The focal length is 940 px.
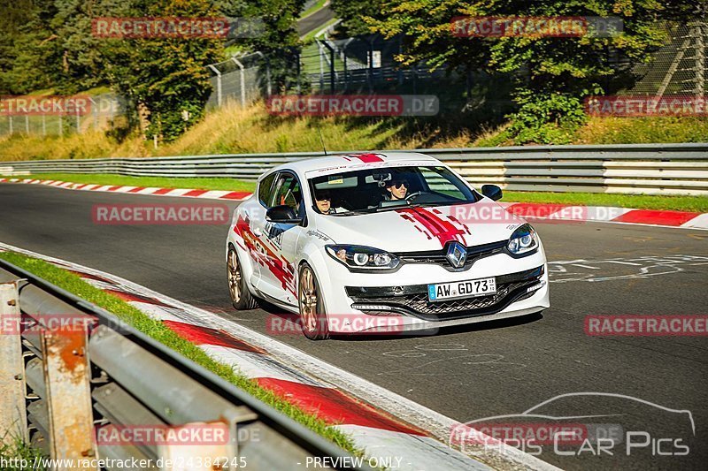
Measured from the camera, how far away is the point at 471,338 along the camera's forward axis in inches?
309

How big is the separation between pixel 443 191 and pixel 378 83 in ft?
94.3

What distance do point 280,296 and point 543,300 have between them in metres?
2.50

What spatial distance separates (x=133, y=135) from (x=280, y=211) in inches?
2022

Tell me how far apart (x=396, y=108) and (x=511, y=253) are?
2867 centimetres

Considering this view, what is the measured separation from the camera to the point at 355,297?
7668 millimetres

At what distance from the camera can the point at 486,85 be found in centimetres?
3189

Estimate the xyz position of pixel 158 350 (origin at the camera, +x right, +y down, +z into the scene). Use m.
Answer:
(-0.68, 0.40, 3.30)

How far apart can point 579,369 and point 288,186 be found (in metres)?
3.90

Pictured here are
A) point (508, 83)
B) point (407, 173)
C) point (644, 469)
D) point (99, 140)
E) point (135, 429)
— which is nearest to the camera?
point (135, 429)

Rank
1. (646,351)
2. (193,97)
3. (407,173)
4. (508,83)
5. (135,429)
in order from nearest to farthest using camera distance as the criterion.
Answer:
1. (135,429)
2. (646,351)
3. (407,173)
4. (508,83)
5. (193,97)

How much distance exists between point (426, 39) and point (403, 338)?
1818cm

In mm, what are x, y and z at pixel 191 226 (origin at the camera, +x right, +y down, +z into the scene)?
(-3261, -178, 18938)

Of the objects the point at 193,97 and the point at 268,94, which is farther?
the point at 193,97

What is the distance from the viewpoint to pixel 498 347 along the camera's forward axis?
24.5 ft

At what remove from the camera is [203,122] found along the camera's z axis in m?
50.0

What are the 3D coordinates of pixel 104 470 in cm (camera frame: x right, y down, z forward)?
(-102, 96, 386)

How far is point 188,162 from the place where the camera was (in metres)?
35.3

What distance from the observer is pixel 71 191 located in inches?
1390

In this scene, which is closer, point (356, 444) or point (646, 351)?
point (356, 444)

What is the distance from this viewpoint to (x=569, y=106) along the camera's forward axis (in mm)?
24891

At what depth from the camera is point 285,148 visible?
3950 centimetres

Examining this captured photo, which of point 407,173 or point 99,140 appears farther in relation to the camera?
point 99,140
